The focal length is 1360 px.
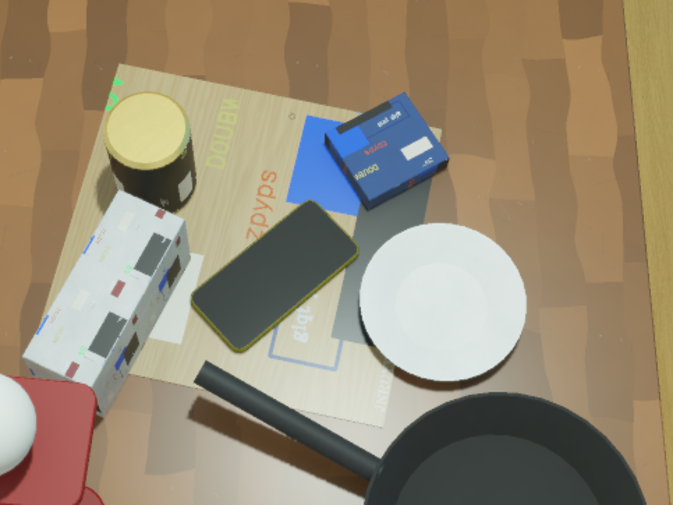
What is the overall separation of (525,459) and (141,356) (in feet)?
1.14

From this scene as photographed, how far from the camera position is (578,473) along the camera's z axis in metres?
1.17

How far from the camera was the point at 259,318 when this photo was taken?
3.954 feet

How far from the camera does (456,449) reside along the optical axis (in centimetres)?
117.5

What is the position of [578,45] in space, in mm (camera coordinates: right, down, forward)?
(238, -203, 1333)

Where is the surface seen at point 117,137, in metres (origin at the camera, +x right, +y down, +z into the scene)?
(-0.185, -0.097, 1.152)

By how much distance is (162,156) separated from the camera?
1147 millimetres

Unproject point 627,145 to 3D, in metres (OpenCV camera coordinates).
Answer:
(0.277, -0.102, 1.295)

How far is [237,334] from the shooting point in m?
1.20

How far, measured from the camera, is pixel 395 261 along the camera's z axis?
122.6cm

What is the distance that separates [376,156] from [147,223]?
23.5 cm

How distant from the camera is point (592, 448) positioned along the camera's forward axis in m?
1.15

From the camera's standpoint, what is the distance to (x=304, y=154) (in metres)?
1.27

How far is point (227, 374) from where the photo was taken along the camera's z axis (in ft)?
3.69
